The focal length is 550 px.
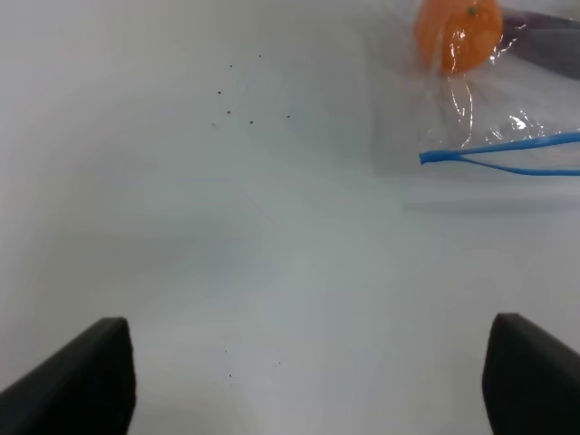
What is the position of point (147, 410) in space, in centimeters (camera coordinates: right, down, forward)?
(-9.0, 11.5, 33.7)

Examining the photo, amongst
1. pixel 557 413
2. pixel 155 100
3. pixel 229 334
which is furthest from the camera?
pixel 155 100

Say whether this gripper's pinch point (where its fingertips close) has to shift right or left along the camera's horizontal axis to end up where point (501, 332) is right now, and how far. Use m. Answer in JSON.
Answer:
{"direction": "right", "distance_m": 0.039}

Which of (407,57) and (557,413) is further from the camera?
(407,57)

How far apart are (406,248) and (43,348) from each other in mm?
254

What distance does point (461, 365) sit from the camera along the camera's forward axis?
1.160ft

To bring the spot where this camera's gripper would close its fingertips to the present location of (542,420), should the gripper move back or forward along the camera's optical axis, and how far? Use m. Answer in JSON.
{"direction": "back", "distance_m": 0.025}

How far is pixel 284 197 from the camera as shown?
42.3 centimetres

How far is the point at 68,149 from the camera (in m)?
0.447

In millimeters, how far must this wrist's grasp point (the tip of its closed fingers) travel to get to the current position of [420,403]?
243

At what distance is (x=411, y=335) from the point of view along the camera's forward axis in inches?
14.33

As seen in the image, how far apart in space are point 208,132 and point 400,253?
0.614 ft

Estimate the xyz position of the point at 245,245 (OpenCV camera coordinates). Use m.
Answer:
(-0.036, 0.018, 0.400)

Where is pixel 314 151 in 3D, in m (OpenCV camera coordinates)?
(0.016, -0.057, 0.448)

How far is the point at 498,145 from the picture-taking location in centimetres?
45.3

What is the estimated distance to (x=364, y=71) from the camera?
500mm

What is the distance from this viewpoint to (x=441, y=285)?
384 mm

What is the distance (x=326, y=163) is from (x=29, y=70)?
0.929 feet

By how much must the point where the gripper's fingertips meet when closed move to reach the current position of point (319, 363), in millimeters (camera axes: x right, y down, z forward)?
(12, 62, 230)

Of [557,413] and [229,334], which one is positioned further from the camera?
[229,334]

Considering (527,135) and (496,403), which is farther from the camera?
(527,135)

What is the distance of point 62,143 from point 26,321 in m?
0.154

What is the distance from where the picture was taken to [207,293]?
37.9 cm

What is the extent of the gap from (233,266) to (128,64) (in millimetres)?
233

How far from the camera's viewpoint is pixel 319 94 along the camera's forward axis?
1.587ft

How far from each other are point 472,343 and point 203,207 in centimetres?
21.4

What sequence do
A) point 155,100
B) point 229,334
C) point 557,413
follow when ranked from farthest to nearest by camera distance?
point 155,100, point 229,334, point 557,413
